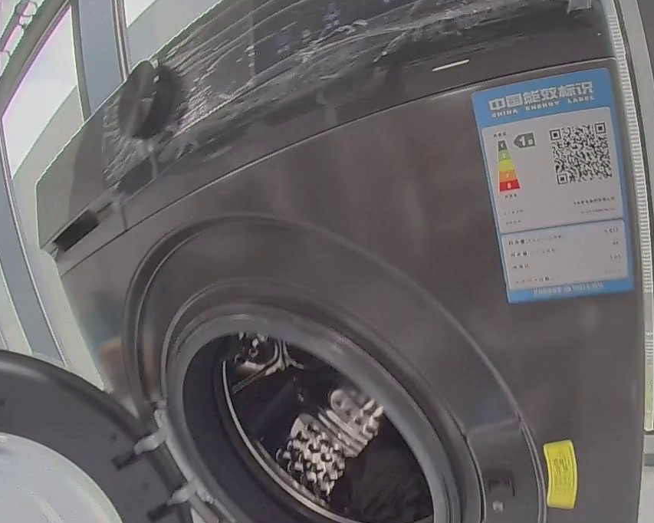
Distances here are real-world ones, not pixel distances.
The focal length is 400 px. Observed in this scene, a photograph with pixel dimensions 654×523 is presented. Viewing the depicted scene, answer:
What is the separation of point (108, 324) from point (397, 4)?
1.337ft

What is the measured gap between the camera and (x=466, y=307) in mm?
210

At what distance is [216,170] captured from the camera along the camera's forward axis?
0.929 ft

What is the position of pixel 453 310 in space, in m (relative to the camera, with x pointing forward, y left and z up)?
(0.215, -0.069, -0.026)

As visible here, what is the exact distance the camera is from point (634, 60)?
0.539 metres

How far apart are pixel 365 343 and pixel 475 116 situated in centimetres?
15.4

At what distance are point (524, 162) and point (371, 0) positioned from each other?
0.116m

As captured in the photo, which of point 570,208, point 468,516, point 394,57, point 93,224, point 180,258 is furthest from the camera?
point 93,224

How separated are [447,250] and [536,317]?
60 mm

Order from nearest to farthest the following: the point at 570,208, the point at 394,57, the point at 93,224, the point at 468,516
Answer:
the point at 570,208, the point at 394,57, the point at 468,516, the point at 93,224

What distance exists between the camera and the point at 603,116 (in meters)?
0.155

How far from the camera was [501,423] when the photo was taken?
21.5 cm

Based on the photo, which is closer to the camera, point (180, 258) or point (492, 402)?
point (492, 402)

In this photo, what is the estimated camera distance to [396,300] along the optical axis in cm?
23.6

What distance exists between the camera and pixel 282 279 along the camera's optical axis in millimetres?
285

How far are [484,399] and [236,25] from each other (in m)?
0.285

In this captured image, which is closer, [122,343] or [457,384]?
[457,384]

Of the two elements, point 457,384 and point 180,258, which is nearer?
point 457,384

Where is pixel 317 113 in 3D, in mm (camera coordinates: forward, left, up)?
(232, 8, 83)

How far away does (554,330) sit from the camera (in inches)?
7.24

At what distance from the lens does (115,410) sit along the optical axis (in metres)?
0.418

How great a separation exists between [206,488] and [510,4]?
52.5cm

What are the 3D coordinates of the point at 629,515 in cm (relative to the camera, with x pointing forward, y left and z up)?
(17.0, -18.8, -15.8)
